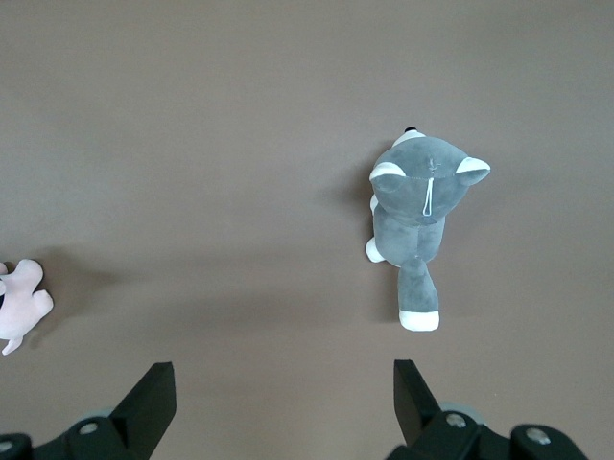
Question: Approach-axis distance from fingertips to the toy near 420,177, please. (in millimeters) A rough figure will do.
Answer: 276 millimetres in the pointing direction.

Question: How big a vertical shift, in the gripper's frame, aims the gripper at the toy near 420,177? (in millimeters) A rough figure will do.
Answer: Approximately 91 millimetres up.

Question: what sideways move puts the gripper in line with the toy near 420,177? (in millimeters) A rough figure will do.
Answer: 142 millimetres to the right or so.

